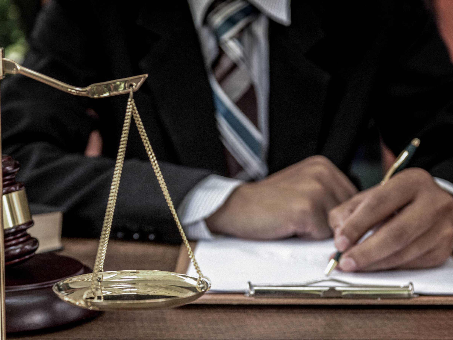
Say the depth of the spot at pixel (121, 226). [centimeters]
about 78.6 cm
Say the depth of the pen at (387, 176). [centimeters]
about 73.5 cm
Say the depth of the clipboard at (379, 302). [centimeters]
about 54.0 cm
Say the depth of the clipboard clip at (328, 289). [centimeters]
about 55.1 cm
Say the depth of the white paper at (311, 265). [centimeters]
about 63.2 cm
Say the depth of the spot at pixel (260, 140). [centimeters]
about 102.9 cm
